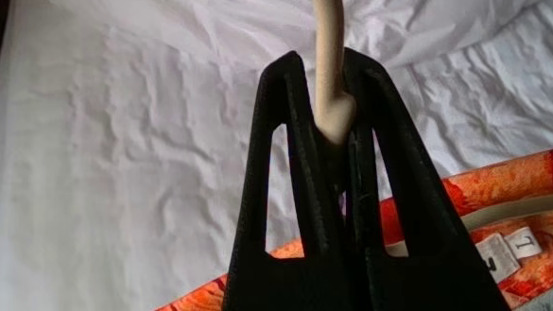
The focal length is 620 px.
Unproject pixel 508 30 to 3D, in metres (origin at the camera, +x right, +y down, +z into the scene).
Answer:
(0.394, -0.215, 1.044)

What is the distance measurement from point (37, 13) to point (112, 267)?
62.3cm

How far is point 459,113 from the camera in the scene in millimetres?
956

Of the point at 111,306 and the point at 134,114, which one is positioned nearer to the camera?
the point at 111,306

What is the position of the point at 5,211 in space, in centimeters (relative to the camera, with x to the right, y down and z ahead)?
(-41.8, 8.4, 94.5)

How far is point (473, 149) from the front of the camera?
914 millimetres

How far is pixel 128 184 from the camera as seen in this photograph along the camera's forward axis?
94.9cm

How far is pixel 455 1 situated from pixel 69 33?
71.9cm

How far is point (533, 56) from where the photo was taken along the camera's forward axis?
1.006 meters

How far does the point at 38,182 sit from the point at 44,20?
403 millimetres

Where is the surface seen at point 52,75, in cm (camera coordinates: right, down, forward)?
(-41.4, -14.8, 111.1)

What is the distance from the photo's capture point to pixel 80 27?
117.8cm

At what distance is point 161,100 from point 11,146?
0.846 ft

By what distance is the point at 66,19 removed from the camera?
3.930ft

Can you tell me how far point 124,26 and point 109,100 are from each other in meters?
0.171

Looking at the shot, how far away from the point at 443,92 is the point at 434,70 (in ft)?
0.166

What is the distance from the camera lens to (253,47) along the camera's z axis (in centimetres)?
103.6

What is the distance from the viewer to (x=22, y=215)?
0.936 meters

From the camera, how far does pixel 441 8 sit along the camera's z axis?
97.4cm
